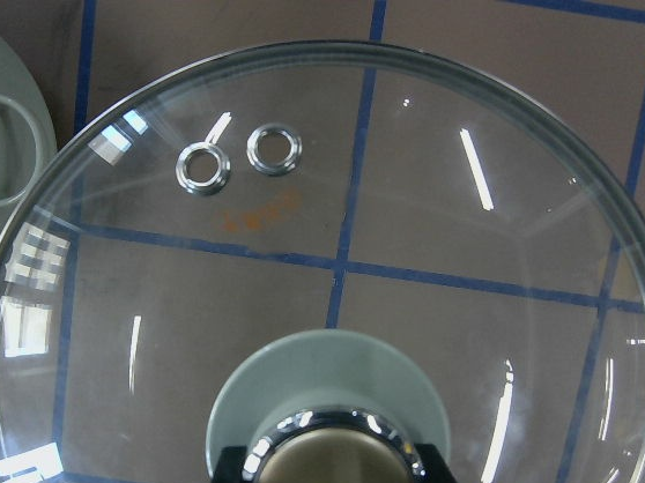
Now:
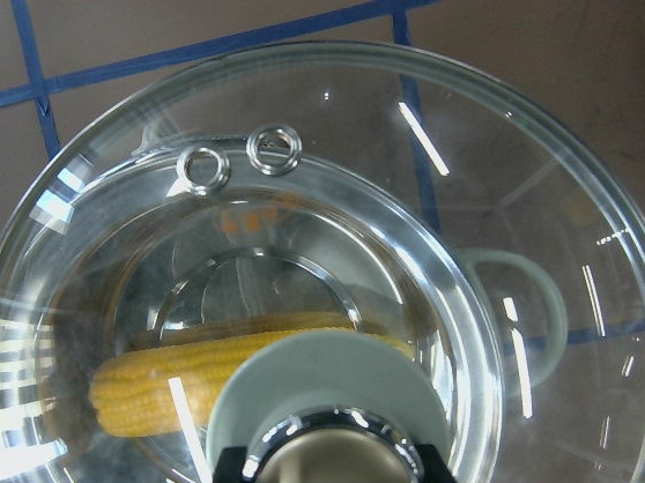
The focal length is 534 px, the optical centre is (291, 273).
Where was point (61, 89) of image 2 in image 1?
out of view
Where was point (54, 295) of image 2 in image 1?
out of view
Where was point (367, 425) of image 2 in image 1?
moved
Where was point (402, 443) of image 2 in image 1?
moved
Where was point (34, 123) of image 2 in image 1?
out of view
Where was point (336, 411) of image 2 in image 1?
moved
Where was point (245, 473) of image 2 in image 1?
moved
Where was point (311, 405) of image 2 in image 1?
moved
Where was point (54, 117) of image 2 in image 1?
out of view
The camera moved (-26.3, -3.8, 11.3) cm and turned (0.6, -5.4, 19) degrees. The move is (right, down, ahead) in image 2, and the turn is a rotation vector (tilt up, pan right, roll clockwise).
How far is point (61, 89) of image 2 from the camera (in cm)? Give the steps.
Match in image 1: out of view, so can't triangulate
Depth ≈ 35.6 cm
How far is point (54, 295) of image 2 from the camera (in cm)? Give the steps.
Match in image 1: out of view, so can't triangulate
Depth ≈ 19.8 cm
